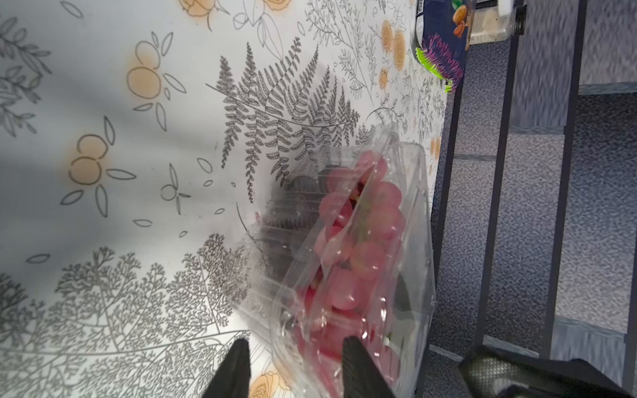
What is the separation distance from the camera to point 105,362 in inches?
4.26

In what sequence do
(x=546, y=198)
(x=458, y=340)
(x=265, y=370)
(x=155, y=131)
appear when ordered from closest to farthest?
(x=155, y=131) → (x=265, y=370) → (x=546, y=198) → (x=458, y=340)

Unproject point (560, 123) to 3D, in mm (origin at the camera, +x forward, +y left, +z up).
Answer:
(543, -411, 122)

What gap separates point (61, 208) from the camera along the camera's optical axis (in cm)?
8.9

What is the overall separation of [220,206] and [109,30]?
8.1 centimetres

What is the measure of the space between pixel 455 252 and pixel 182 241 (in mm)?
581

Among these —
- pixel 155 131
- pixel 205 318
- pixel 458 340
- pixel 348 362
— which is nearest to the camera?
pixel 348 362

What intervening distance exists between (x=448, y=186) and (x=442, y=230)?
8.4 cm

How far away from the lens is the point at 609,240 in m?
0.503

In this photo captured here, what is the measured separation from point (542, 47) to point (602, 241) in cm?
32.7

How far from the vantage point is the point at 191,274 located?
13.6 cm

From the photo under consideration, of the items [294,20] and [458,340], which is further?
[458,340]

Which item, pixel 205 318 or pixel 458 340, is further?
pixel 458 340

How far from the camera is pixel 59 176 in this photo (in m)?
0.088

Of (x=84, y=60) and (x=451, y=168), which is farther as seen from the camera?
(x=451, y=168)

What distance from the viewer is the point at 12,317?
8.3 centimetres

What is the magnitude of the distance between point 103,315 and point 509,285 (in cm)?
62.0

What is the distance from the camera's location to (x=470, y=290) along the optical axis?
0.589 metres

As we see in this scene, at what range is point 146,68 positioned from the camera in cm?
10.6

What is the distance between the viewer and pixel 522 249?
55.5 cm

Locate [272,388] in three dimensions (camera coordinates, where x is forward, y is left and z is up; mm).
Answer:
(204, 32, -118)

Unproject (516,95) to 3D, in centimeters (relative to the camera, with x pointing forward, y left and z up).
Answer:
(58.0, -36.4, 18.2)

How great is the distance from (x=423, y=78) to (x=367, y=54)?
19.1 cm
